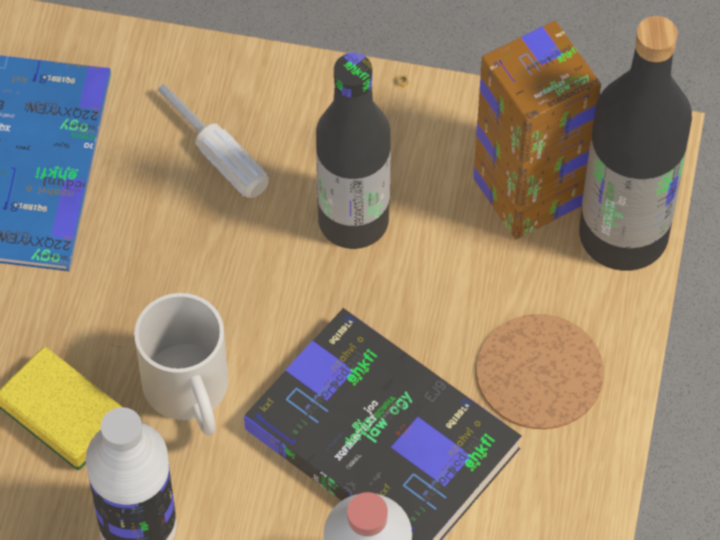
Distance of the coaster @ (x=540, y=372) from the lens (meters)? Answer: 2.31 meters
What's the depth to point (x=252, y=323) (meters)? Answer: 2.34 meters
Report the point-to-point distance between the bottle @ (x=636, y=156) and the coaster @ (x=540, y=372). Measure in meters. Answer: 0.22 meters
